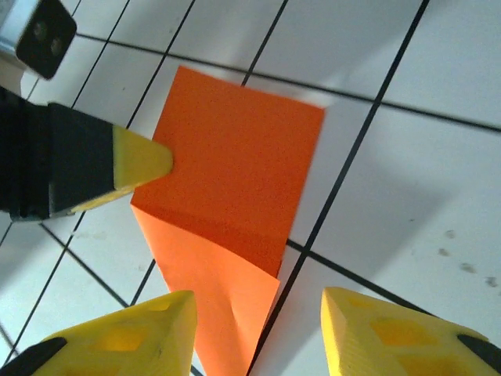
remaining gripper advance to the paper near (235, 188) (mm) = 105
lateral correction for the paper = left
